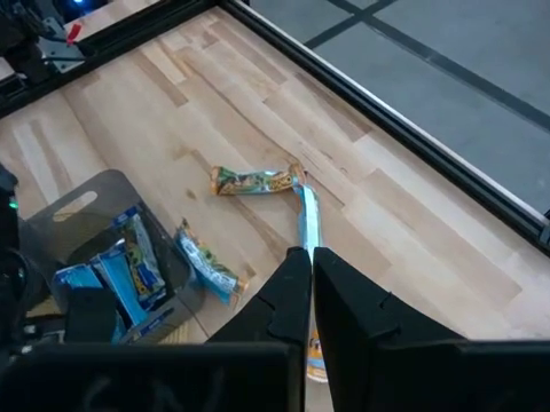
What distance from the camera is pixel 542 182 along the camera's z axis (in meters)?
1.403

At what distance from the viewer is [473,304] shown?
402mm

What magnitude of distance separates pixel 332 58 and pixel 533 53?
3.203ft

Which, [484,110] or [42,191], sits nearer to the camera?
[42,191]

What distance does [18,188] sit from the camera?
0.569 meters

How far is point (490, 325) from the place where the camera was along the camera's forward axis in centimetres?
38.9

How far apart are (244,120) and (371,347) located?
1.805 feet

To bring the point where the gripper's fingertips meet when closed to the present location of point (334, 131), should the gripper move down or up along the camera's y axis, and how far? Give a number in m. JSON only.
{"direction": "up", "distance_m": 0.129}

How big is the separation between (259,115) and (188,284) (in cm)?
30.1

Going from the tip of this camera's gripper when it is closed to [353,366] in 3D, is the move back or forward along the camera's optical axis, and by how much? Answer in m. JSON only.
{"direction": "back", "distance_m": 0.039}

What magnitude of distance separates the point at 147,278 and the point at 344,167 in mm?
292

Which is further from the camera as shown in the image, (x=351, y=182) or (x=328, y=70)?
(x=328, y=70)

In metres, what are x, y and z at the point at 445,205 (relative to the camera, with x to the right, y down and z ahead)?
(0.215, -0.001, 0.467)

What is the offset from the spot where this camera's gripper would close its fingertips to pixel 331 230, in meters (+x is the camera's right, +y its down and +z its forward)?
(0.059, 0.013, 0.360)

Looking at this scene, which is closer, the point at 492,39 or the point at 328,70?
the point at 328,70

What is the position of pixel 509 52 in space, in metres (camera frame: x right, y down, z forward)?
(1.161, -0.764, 1.807)

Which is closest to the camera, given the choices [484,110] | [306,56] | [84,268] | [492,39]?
[84,268]

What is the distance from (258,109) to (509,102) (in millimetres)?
1532

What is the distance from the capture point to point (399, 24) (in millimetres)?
2003

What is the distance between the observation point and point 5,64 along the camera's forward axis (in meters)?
0.731

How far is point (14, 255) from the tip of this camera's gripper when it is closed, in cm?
26.9

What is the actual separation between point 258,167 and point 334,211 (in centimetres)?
12.8

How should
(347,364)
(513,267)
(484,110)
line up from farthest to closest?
1. (484,110)
2. (513,267)
3. (347,364)

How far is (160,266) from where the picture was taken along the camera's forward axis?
0.451 meters

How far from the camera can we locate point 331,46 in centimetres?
197.3

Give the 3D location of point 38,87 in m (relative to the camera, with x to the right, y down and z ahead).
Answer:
(-0.422, -0.211, 0.666)

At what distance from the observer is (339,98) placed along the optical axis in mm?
584
